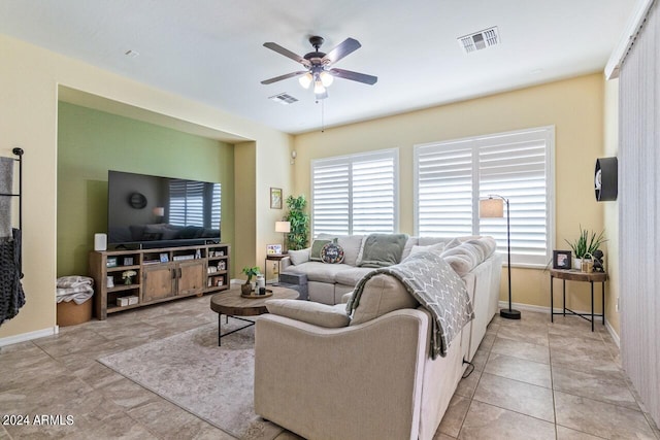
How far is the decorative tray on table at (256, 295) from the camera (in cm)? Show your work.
Edge pixels: (240, 296), (272, 291)
Physical size ≈ 33.3 cm
Size in pixels = √((272 - 240)² + (296 - 291)²) = 32 px
Focal length ≈ 320 px
Depth = focal length · physical size / size in pixels = 320 · 33.3 / 32 = 333.0 cm
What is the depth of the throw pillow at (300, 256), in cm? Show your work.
Edge pixels: (288, 253), (310, 253)
Physical size ≈ 36.4 cm
Size in pixels = 310 - 288 = 22 px
Depth = focal length · physical size / size in pixels = 320 · 36.4 / 22 = 529.5 cm
